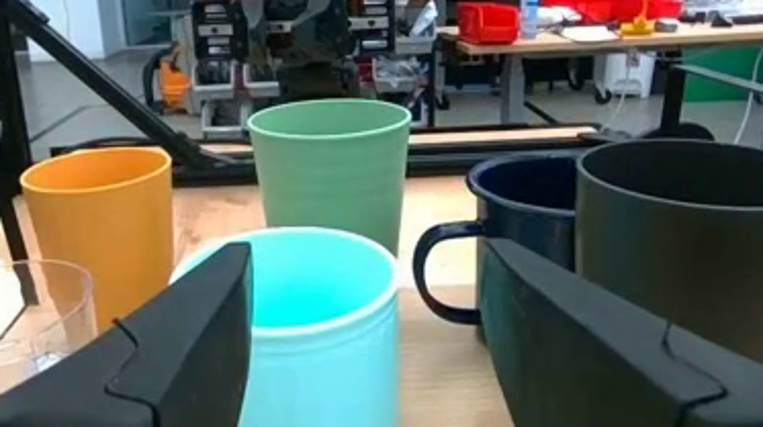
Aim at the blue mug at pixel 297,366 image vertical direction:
down
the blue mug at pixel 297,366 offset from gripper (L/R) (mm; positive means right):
-12
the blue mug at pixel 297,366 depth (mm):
211
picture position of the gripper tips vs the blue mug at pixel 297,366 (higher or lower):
higher
